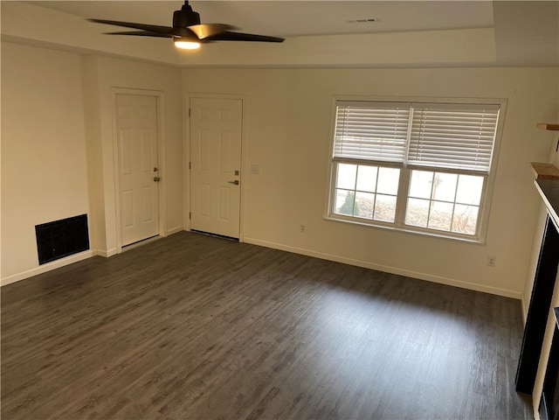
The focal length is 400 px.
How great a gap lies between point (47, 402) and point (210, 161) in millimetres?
3836

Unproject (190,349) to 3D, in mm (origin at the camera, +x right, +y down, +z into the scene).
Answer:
(-703, 1105, 3180)

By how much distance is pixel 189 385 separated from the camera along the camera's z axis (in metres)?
2.77

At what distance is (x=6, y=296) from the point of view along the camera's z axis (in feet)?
12.7

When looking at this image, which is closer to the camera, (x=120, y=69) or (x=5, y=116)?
(x=5, y=116)

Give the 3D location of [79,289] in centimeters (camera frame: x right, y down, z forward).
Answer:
(-205, 81, 410)

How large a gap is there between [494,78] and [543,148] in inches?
33.2

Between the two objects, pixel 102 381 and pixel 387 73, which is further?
pixel 387 73

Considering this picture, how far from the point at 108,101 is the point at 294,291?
307cm

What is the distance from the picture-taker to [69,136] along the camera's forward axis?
4539 millimetres

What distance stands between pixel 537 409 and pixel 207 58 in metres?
4.74

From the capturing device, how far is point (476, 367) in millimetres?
3102

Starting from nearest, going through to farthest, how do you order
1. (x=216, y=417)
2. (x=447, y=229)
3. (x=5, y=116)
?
(x=216, y=417), (x=5, y=116), (x=447, y=229)

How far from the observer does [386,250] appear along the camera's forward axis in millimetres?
4871

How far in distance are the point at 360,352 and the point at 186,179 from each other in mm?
3846

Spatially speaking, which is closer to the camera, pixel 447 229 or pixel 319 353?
pixel 319 353

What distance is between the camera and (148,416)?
2.48 metres

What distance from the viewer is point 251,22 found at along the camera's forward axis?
364 cm

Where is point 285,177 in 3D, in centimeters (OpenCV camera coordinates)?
(8, -44, 532)

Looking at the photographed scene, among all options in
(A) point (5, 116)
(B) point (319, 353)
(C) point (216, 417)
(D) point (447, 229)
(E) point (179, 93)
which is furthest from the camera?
(E) point (179, 93)

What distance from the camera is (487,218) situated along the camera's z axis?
4.31 meters

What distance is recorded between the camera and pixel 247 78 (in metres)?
5.27

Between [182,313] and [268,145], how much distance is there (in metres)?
2.55
